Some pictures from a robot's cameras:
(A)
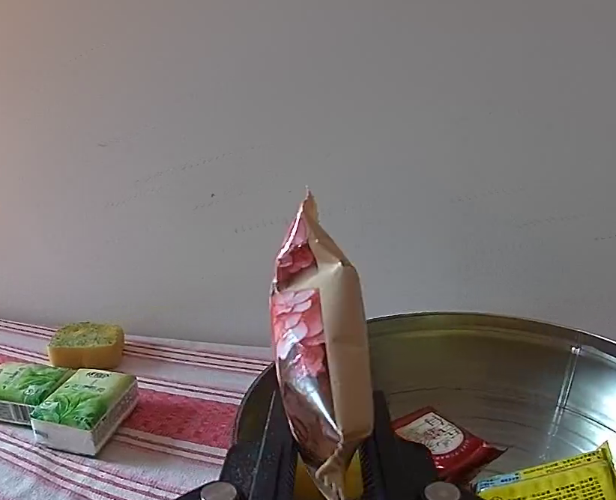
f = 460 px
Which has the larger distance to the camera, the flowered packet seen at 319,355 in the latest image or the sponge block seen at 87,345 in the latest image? The sponge block is further.
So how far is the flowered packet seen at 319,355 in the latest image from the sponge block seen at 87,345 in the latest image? I get 33.6 cm.
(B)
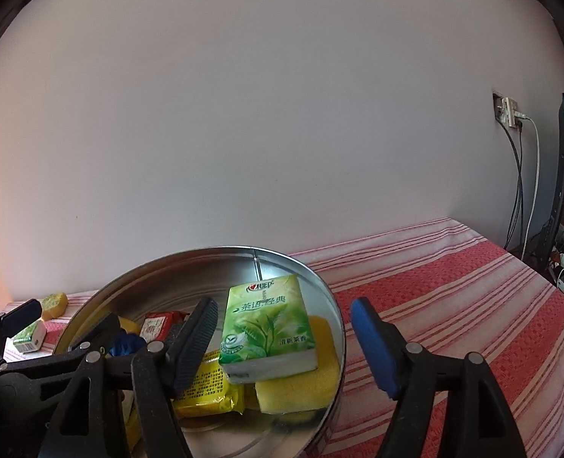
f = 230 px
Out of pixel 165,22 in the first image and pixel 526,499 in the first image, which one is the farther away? Pixel 165,22 in the first image is further.
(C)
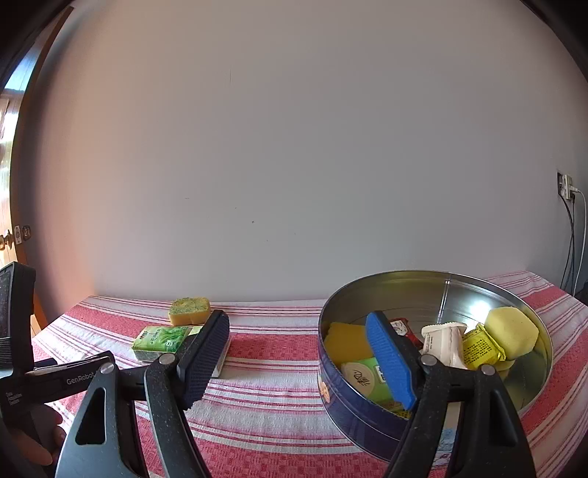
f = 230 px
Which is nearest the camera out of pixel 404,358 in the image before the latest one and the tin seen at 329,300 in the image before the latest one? Pixel 404,358 in the image before the latest one is nearer.
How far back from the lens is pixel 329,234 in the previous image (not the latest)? Approximately 38.7 cm.
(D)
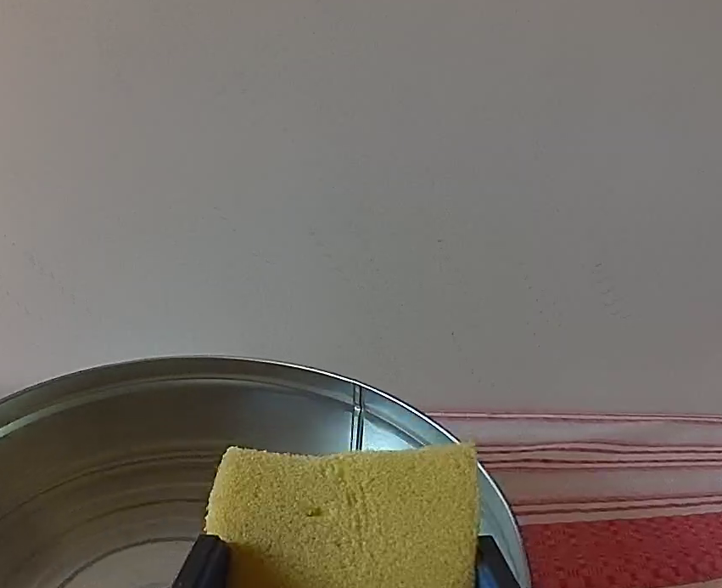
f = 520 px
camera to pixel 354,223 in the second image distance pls Around 38.7 cm.
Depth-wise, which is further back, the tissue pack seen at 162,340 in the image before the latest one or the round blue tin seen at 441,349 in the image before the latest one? That would be the tissue pack.
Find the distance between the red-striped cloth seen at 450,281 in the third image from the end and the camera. Maybe 25.0 cm.
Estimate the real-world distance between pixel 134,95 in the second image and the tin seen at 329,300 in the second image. Just about 36.4 cm.
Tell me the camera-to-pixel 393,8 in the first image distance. About 33.2 cm.
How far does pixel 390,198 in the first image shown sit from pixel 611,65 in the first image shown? Close to 23.2 cm.
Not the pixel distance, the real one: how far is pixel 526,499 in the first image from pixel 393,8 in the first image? The distance is about 35.0 cm.
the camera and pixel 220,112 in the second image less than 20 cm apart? Nope
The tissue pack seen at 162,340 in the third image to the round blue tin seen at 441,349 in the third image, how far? I'd say 30.1 cm.
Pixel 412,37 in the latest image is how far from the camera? Around 27.0 cm.
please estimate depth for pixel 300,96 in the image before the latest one Maybe 29.5 cm.
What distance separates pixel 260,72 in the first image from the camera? 36.4 cm.
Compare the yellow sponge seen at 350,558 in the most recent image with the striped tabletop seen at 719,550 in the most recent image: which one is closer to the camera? The yellow sponge, by the look of it.
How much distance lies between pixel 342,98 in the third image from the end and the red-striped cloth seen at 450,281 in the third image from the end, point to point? About 30.3 cm, straight-line.
